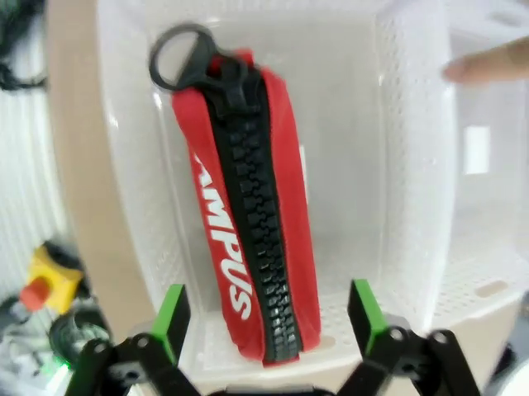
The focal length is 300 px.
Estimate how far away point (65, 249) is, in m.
0.378
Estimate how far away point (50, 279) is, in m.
0.333
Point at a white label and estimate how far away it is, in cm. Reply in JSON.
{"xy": [478, 148], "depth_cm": 25.6}
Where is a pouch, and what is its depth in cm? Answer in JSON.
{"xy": [249, 207], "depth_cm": 14.7}
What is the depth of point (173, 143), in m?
0.228
